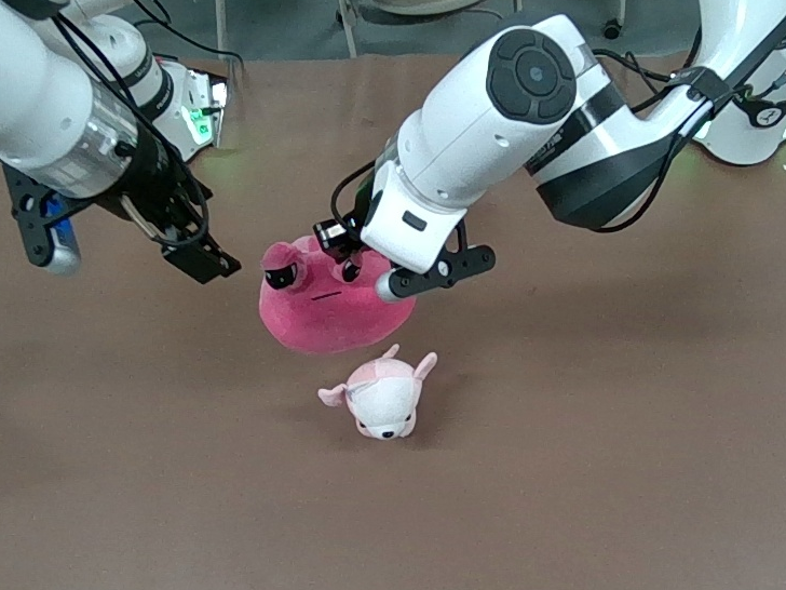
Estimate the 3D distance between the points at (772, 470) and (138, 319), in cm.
104.7
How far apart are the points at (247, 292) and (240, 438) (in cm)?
25.7
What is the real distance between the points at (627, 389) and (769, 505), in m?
0.27
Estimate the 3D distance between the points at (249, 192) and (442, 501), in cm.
65.9
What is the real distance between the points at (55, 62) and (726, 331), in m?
1.00
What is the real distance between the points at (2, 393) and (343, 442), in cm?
56.0
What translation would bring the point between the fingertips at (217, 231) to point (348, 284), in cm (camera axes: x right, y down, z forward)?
12.2, 4.3, 7.6
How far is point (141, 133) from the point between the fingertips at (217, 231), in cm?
16.4
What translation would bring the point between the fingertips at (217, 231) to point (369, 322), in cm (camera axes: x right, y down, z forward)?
14.0, 8.1, 13.1
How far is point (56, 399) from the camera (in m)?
1.15
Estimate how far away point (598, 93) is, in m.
0.55
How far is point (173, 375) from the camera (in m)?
1.16
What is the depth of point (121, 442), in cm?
111.9
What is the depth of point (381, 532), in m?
1.06
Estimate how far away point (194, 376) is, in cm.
115.6
